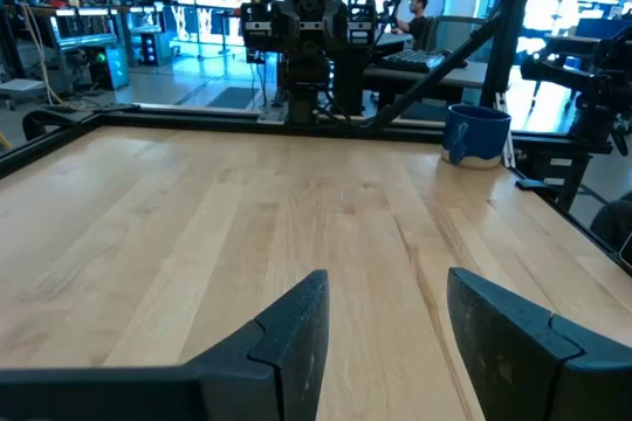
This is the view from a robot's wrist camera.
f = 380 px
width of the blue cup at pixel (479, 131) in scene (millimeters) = 99
